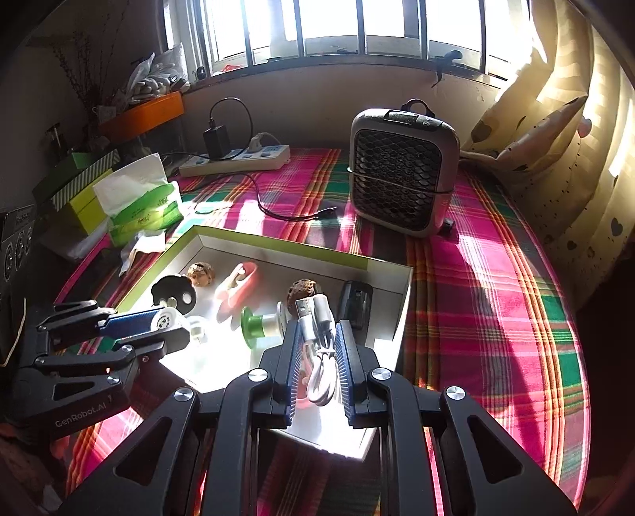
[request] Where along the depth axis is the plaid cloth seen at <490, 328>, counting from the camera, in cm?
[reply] 17 cm
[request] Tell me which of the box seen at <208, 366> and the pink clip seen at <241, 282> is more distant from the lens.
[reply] the pink clip
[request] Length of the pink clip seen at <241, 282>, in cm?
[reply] 5 cm
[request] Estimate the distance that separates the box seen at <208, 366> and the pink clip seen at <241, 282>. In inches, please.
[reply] 3 in
